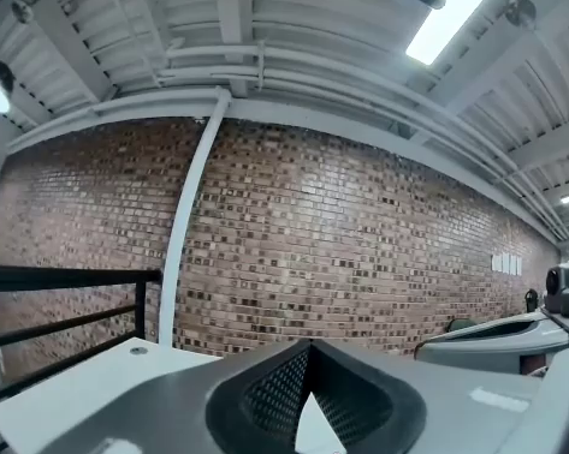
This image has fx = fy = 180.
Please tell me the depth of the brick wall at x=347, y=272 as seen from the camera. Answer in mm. 1301mm or so.
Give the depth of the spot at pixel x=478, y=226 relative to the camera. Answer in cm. 148.9cm, roughly.
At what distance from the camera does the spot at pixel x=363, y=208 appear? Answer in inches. Its depth is about 56.4in.
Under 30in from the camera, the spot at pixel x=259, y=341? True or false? false
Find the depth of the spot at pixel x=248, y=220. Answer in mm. Its depth is about 1360mm.
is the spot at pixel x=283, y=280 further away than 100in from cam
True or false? false
